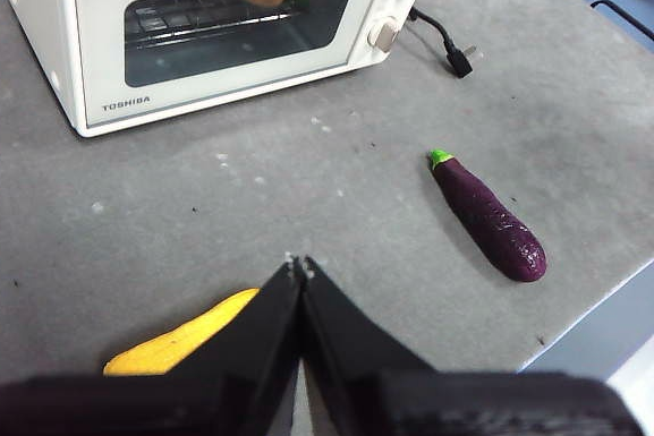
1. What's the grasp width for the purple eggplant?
4 cm.
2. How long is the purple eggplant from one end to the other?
16 cm.
